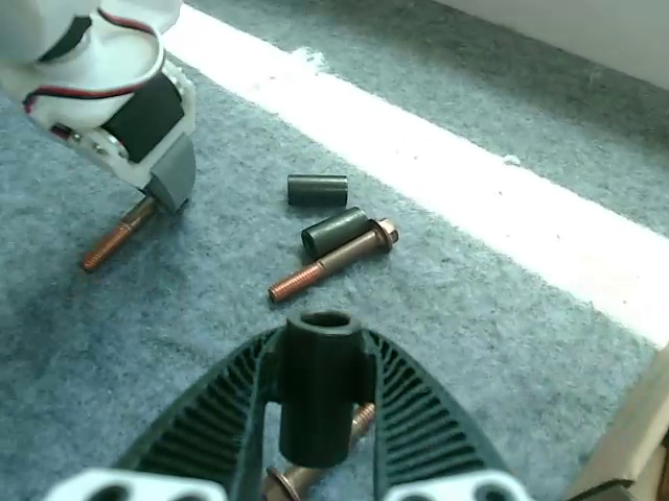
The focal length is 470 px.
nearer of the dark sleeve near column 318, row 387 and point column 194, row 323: The dark sleeve near column 318, row 387
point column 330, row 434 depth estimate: 11.9 centimeters
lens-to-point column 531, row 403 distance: 21.1 centimeters
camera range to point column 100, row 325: 22.0 centimeters
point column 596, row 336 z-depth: 23.5 centimeters
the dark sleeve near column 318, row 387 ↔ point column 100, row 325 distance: 15.0 centimeters
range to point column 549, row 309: 24.3 centimeters
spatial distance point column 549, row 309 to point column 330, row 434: 16.5 centimeters
